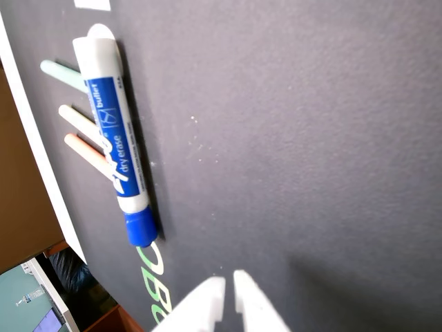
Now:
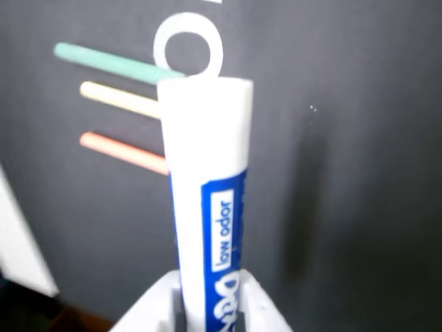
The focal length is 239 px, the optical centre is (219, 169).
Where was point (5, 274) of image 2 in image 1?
[69, 238]
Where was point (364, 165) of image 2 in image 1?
[251, 192]
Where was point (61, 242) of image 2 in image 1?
[85, 219]
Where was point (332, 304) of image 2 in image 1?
out of view
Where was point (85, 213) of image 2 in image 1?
[90, 199]
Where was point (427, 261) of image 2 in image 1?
out of view
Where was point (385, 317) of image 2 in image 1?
out of view
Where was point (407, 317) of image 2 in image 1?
out of view
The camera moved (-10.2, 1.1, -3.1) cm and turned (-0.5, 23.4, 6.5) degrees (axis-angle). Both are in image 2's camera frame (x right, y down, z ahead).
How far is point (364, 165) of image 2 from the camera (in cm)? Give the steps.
In image 1: (251, 192)
Lens distortion: small
Corrected for the turn = (251, 192) rotated by (0.5, -23.4, -6.5) degrees = (154, 192)
Disparity in x = 154 - 364 = -210 px
Pixels from centre = 154 - 219 = -65 px
Depth = (focal length * move right - pixels from centre * move ahead) / disparity = (239 * (-10.2) - (-65) * (-3.1)) / (-210) = (-2437.8 - 201.5) / (-210) = -2639.3 / (-210) = 12.6 cm
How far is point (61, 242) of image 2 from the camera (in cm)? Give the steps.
In image 1: (85, 219)
Lens distortion: small
Corrected for the turn = (85, 219) rotated by (0.5, -23.4, -6.5) degrees = (-82, 266)
Disparity in x = -82 - 61 = -143 px
Pixels from centre = -82 - 219 = -301 px
Depth = (focal length * move right - pixels from centre * move ahead) / disparity = (239 * (-10.2) - (-301) * (-3.1)) / (-143) = (-2437.8 - 933.1) / (-143) = -3370.9 / (-143) = 23.6 cm
